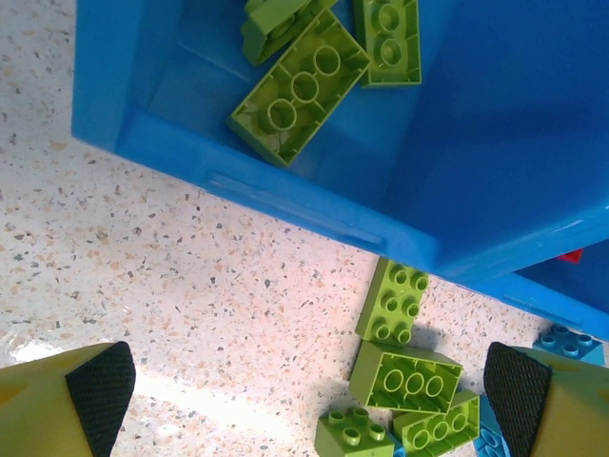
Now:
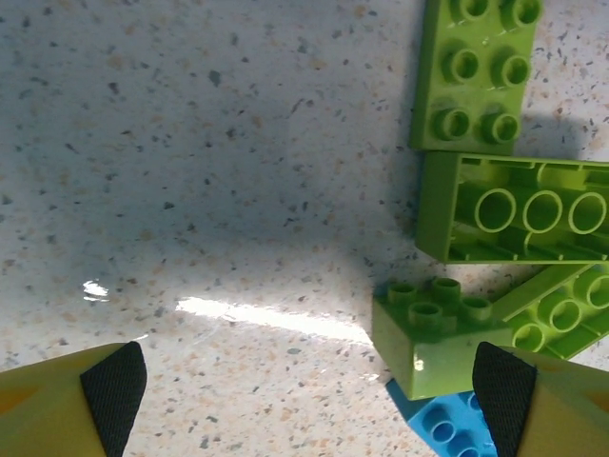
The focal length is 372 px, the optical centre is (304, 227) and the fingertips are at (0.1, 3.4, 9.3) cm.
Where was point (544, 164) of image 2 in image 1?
[418, 360]
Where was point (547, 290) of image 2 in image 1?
[412, 424]
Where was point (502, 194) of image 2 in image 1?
[398, 372]
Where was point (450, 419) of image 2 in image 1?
out of view
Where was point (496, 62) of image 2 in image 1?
[405, 303]
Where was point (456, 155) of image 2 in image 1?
[381, 352]
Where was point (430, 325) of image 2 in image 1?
[354, 443]
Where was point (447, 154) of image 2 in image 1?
[376, 348]
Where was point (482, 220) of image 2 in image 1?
[387, 385]
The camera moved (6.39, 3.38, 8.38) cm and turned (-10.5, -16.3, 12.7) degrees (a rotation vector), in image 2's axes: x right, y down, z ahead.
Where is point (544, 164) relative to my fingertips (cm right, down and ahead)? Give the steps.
Match in image 1: (418, 360)
Lens distortion: small
Corrected for the turn = (418, 360) rotated by (10.5, 16.3, -12.7) degrees = (563, 258)
Shift in y = 258 − 164 = 94 px
Pixels from centre = 258 − 227 = 31 px
Depth = (focal length × move down − pixels from centre × move ahead) ÷ shift = (372 × 3.38 − 31 × 8.38) ÷ 94 = (1257.36 − 259.78) ÷ 94 = 997.58 ÷ 94 = 10.6 cm
Right of the camera = (x − centre x) × depth ÷ focal length = (544 − 304) × 10.6 ÷ 372 = 6.8 cm
Down from the camera = (y − centre y) × depth ÷ focal length = (164 − 227) × 10.6 ÷ 372 = -1.8 cm
From the fingertips = (right, down, depth) − fingertips = (6.8, -1.8, 10.6) − (0.1, 3.4, 9.3) = (6.7, -5.2, 1.3) cm
Would the fingertips close on that exact spot? no
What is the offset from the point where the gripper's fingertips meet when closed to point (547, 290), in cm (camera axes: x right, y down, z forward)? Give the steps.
Match in image 1: (412, 424)
Lens distortion: small
Corrected for the turn = (412, 424) rotated by (10.5, 16.3, -12.7) degrees = (565, 324)
Shift in y = 324 − 290 = 34 px
Pixels from centre = 324 − 227 = 97 px
Depth = (focal length × move down − pixels from centre × move ahead) ÷ shift = (372 × 3.38 − 97 × 8.38) ÷ 34 = (1257.36 − 812.86) ÷ 34 = 444.5 ÷ 34 = 13.1 cm
Right of the camera = (x − centre x) × depth ÷ focal length = (547 − 304) × 13.1 ÷ 372 = 8.6 cm
Down from the camera = (y − centre y) × depth ÷ focal length = (290 − 227) × 13.1 ÷ 372 = 2.2 cm
From the fingertips = (right, down, depth) − fingertips = (8.6, 2.2, 13.1) − (0.1, 3.4, 9.3) = (8.5, -1.2, 3.8) cm
Would the fingertips close on that exact spot? no
